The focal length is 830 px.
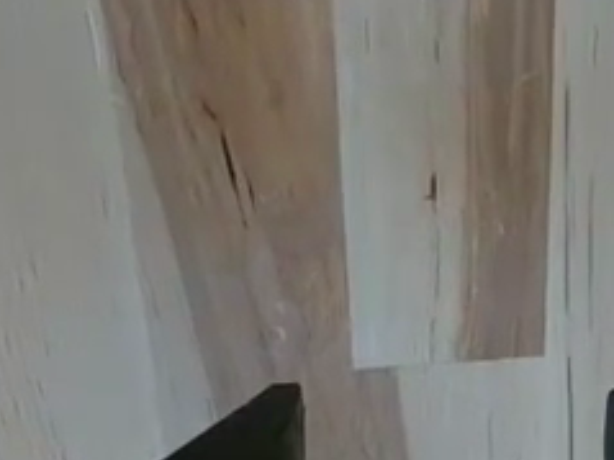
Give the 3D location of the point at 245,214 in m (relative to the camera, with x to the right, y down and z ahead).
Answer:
(-0.013, -0.003, 0.179)

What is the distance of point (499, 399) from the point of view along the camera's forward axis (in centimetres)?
19.1

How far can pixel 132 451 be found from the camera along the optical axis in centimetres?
19.5

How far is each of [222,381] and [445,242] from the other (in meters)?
0.06

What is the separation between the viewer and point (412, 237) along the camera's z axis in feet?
0.59

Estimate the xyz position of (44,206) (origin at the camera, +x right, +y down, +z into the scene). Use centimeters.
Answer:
(-5.4, -0.4, 17.9)

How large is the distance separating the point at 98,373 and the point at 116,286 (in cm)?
2.2

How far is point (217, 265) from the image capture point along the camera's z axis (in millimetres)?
182

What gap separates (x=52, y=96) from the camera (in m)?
0.17

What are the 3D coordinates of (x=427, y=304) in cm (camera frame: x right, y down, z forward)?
(2.7, 1.7, 18.4)

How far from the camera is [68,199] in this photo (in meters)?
0.18

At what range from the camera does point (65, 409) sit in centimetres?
19.2

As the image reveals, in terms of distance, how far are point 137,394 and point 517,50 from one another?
112mm

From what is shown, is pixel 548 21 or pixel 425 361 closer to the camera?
pixel 548 21

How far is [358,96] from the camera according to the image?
0.17 metres

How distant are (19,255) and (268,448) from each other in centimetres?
11.4

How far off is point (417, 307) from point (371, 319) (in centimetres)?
1.1

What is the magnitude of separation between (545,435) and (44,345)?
0.12 meters

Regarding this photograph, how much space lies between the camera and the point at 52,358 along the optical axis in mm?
188
